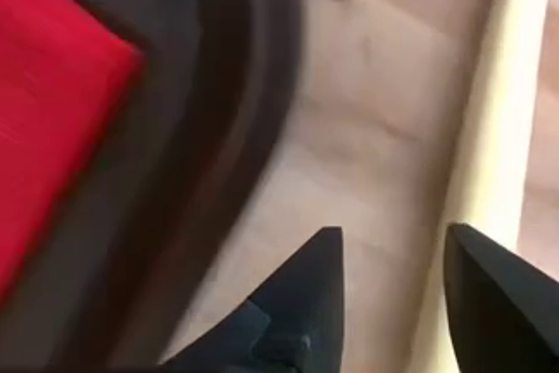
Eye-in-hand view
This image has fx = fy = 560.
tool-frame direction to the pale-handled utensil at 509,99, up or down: up
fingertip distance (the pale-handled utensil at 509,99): 5.0 centimetres
